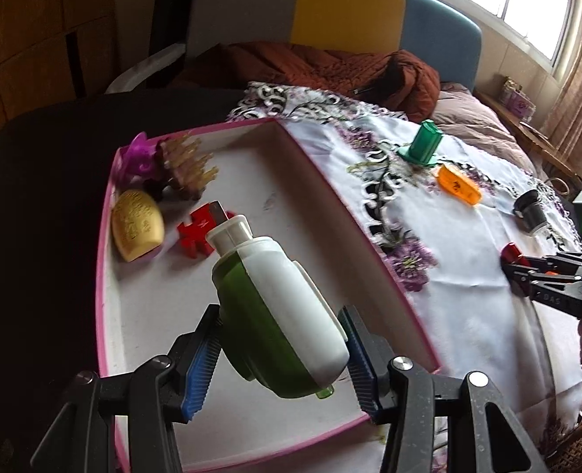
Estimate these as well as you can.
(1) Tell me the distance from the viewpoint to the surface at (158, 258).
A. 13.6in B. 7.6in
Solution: B
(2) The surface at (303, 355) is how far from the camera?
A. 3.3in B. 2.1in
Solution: A
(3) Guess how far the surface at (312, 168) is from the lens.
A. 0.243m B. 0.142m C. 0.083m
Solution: A
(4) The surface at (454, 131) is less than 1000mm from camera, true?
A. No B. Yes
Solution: B
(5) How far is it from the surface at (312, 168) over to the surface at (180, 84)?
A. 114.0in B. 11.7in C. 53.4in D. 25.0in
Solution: D
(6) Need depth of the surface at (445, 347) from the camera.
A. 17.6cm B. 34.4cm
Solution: A
